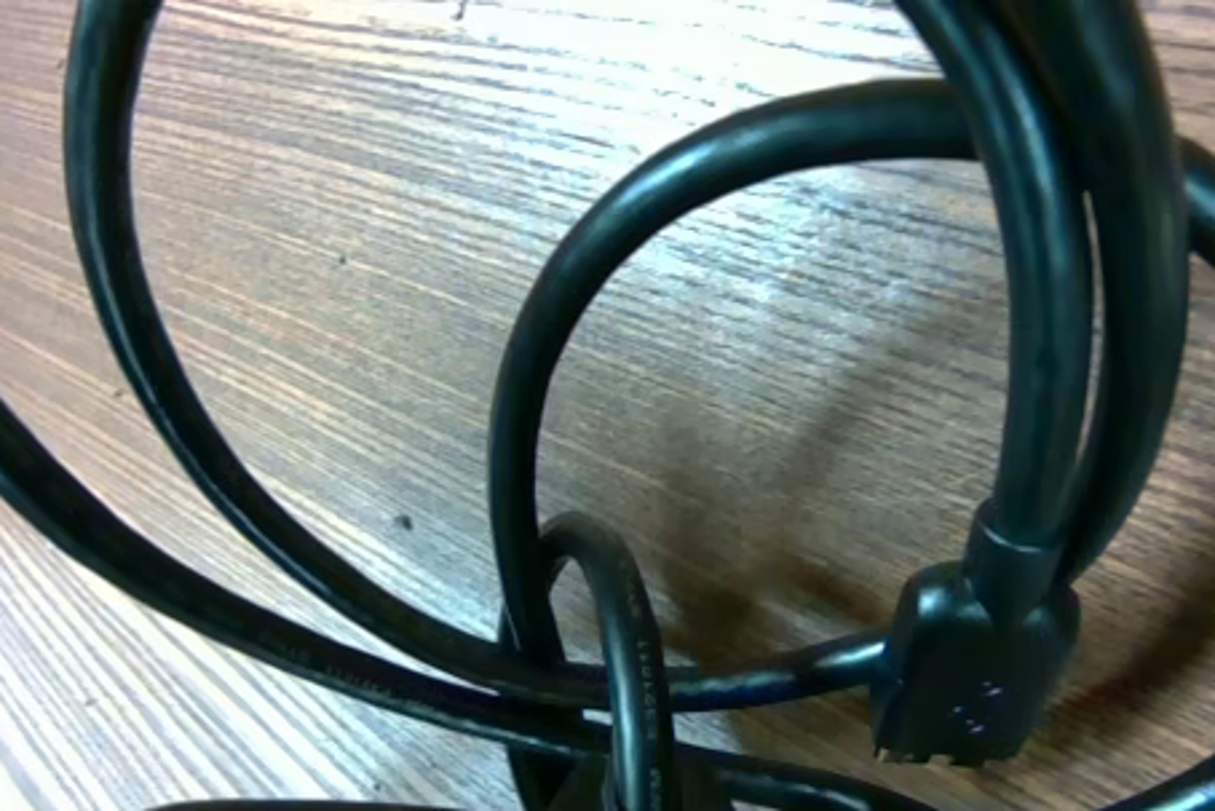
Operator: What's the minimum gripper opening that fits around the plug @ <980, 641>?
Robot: About 1.6 cm.
